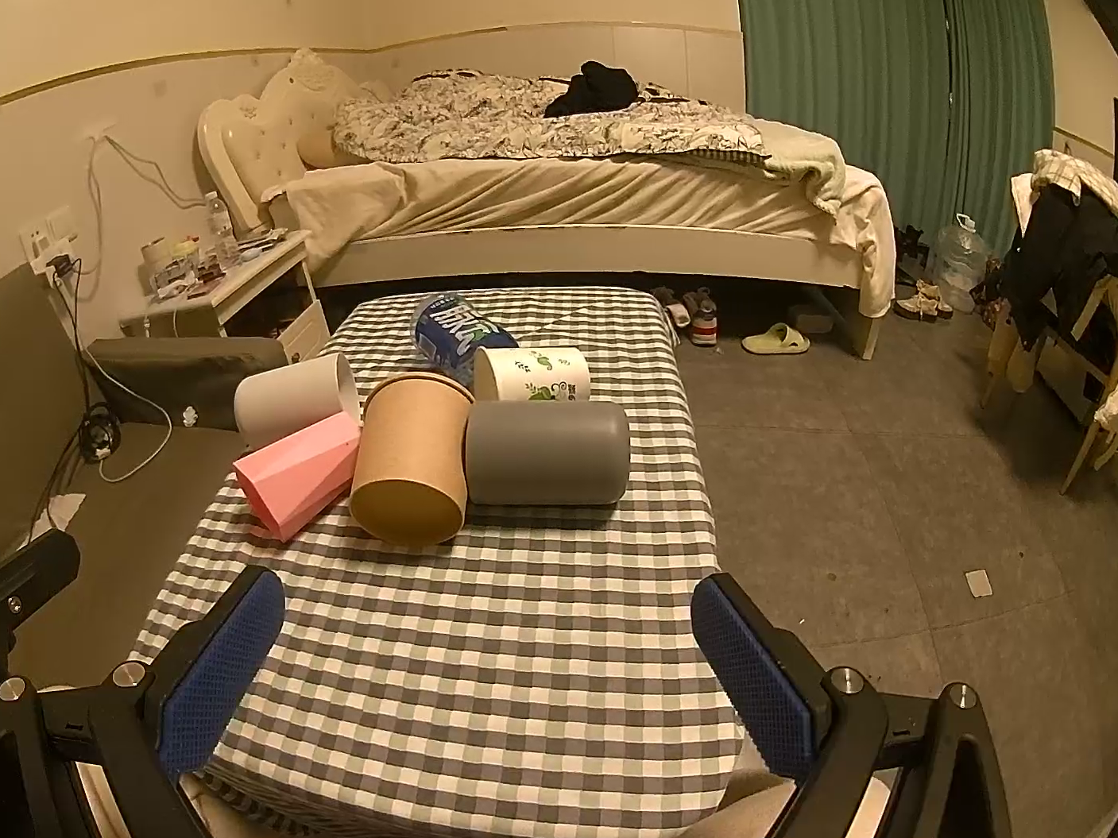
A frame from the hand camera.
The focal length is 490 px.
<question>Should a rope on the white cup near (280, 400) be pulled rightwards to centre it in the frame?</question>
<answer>yes</answer>
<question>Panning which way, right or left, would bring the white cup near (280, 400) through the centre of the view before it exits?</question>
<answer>left</answer>
